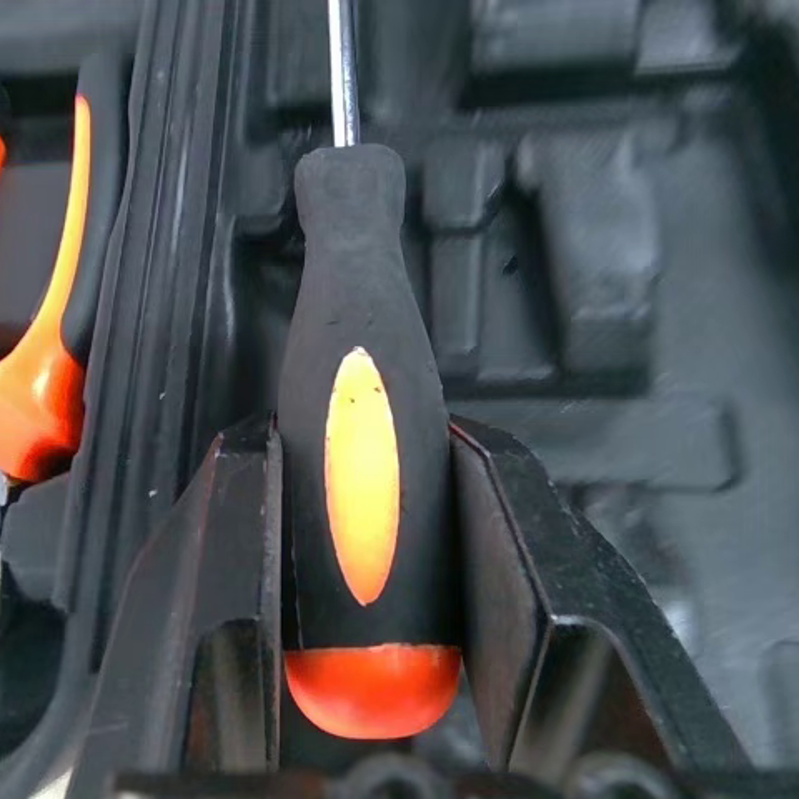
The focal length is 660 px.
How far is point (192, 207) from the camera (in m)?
0.135
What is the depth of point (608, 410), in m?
0.128
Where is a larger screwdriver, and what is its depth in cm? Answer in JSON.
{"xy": [373, 656], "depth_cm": 7.2}
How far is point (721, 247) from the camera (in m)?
0.134
